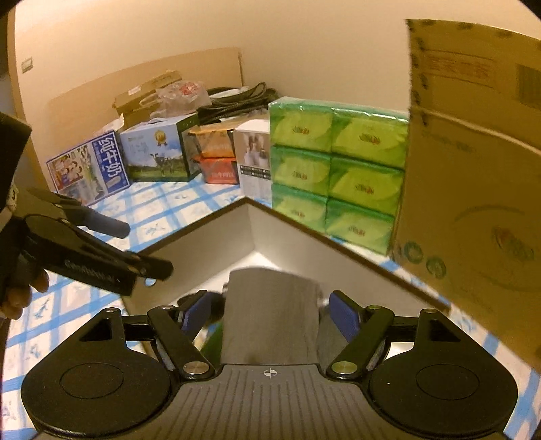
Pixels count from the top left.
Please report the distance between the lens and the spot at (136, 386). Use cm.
4 cm
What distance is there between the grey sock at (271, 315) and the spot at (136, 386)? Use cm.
26 cm
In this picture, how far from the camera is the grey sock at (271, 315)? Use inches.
11 in
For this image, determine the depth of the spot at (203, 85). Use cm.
113 cm
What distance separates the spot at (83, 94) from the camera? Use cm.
105 cm
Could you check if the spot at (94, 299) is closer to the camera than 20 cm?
No
